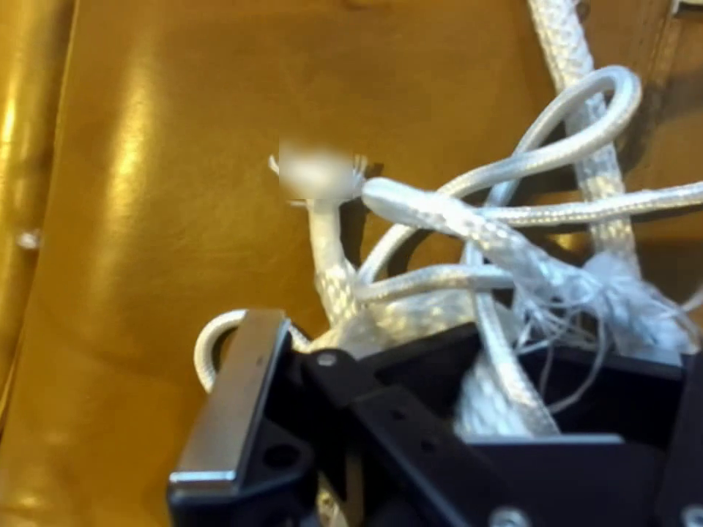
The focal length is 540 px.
In the real scene, the spot at pixel <367, 76> and the spot at pixel <496, 273> are separated by 10 centimeters, point to point.
From where the picture was taken, the spot at pixel <321, 296> is about 19 centimeters away.
Of the spot at pixel <113, 378> and the spot at pixel <496, 273>, the one sitting further away is the spot at pixel <113, 378>.
The spot at pixel <367, 76> lies at roughly 20 centimeters from the camera.
From the camera's viewpoint, the closer of the spot at pixel <15, 252> and the spot at pixel <679, 101> is the spot at pixel <679, 101>.
